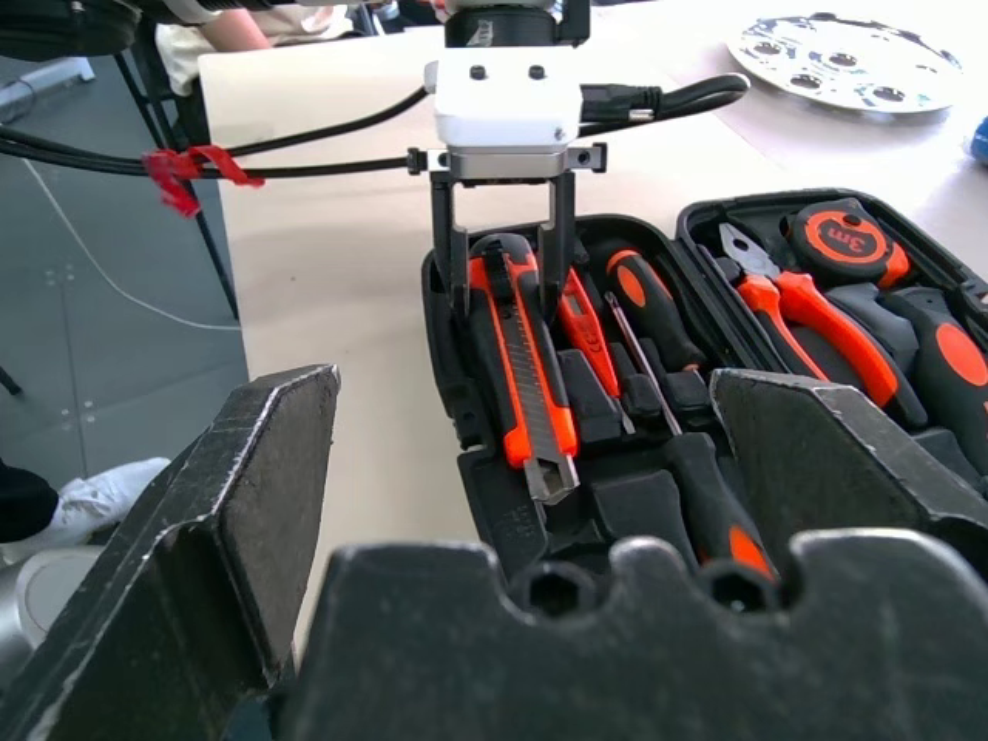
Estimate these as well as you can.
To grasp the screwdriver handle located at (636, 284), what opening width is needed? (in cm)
2.3 cm
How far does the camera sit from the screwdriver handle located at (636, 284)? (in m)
0.312 m
